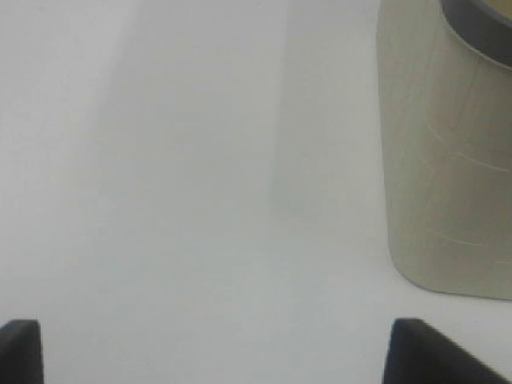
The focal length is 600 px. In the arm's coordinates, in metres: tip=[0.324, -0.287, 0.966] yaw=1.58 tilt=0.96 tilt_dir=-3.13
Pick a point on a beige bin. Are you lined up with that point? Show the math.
Beige bin: at (482, 169)
Where the gripper would land if it went straight down: below the picture
Error right in the picture ≈ 0.136 m
Error up in the picture ≈ 0.140 m
Picture right, in the arm's axes = (cos(yaw), sin(yaw)) = (cos(1.58), sin(1.58)) = (-0.009, 1.000)
Picture up, in the arm's axes = (-sin(yaw), cos(yaw)) = (-1.000, -0.009)
Move = error right × picture right + error up × picture up = 0.136 × (-0.009, 1.000) + 0.140 × (-1.000, -0.009) = (-0.141, 0.135) m
Goal = tip + move = (0.324, -0.287) + (-0.141, 0.135) = (0.183, -0.152) m
Length of the move = √((-0.141)² + 0.135²) = 0.195 m
Lined up (within 0.02 m)? 0.195 ≥ 0.02, so no
